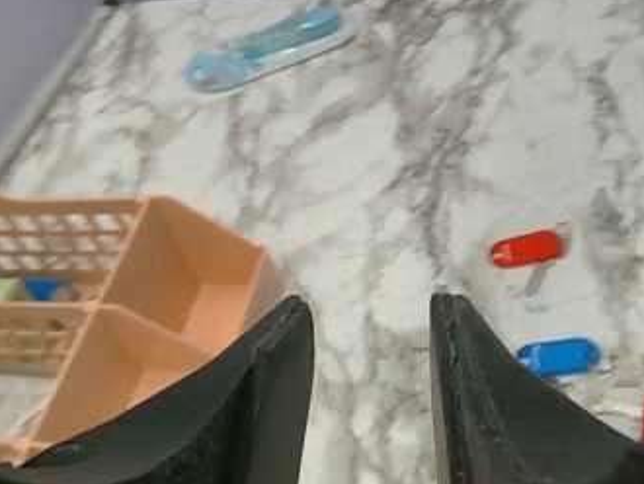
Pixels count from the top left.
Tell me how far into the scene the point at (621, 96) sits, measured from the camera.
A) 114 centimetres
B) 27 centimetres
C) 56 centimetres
C) 56 centimetres
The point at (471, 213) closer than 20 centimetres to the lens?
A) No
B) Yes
A) No
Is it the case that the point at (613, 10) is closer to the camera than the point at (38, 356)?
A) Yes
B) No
B) No
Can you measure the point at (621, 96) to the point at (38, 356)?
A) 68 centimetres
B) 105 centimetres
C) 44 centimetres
C) 44 centimetres
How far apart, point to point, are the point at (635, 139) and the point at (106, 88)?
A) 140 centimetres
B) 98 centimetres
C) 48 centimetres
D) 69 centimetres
C) 48 centimetres
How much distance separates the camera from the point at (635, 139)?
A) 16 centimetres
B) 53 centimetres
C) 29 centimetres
B) 53 centimetres
